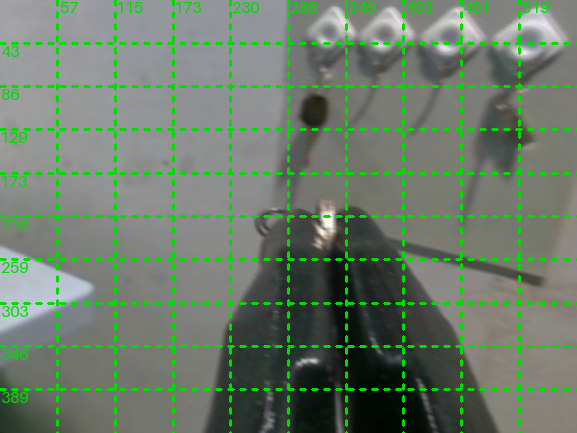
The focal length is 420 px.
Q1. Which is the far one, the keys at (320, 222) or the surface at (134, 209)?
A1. I'd go with the surface at (134, 209).

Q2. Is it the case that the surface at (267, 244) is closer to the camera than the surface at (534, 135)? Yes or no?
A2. yes

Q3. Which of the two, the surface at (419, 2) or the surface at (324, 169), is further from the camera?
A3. It would be the surface at (324, 169).

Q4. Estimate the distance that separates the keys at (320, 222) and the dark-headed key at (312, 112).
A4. Best guess: 35.7 cm.

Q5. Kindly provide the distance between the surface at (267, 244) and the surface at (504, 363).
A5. ~41.5 cm

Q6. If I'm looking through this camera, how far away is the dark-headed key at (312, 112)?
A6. 43.0 cm from the camera.

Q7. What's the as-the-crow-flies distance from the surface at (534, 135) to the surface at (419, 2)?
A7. Close to 15.8 cm.

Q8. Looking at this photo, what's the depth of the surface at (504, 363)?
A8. Looks like 41.1 cm.

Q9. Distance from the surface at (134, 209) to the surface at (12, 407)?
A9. It comes to 67.3 cm.

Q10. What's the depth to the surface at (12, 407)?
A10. Maybe 95.8 cm.

